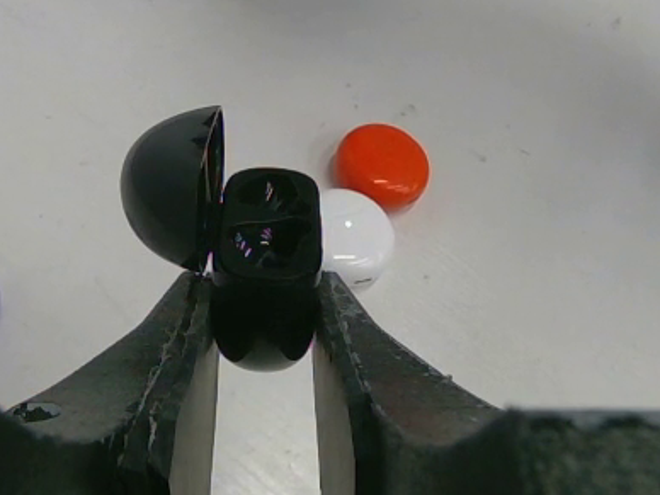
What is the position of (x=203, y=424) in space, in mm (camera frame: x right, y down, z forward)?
(-21, 29, 110)

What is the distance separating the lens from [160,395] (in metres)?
0.08

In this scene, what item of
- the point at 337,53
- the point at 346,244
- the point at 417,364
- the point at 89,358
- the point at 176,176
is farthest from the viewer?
the point at 337,53

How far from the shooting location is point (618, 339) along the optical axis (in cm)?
34.2

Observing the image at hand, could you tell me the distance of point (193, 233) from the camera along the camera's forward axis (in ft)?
0.40

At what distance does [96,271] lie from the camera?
287 millimetres

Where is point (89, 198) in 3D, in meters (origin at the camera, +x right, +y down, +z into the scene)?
(-0.114, -0.023, 0.305)

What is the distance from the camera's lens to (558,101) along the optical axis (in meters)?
0.43

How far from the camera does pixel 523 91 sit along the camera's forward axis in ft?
1.40

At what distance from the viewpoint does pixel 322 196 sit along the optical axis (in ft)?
1.05

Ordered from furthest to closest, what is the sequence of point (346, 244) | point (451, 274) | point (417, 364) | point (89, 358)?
point (451, 274)
point (346, 244)
point (89, 358)
point (417, 364)

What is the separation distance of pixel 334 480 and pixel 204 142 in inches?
2.59

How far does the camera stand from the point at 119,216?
30.5cm

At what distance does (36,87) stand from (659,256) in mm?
347

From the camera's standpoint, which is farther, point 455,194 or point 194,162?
point 455,194

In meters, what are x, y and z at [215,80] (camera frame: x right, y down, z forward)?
(-0.065, -0.094, 0.367)

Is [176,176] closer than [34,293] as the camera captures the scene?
Yes

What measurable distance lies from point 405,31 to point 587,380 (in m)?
0.24

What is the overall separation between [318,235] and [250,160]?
0.717 feet

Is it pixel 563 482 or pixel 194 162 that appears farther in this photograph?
pixel 194 162

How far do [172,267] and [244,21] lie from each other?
18.0 cm

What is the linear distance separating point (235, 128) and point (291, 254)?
9.36 inches

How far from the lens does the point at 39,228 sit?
291 millimetres
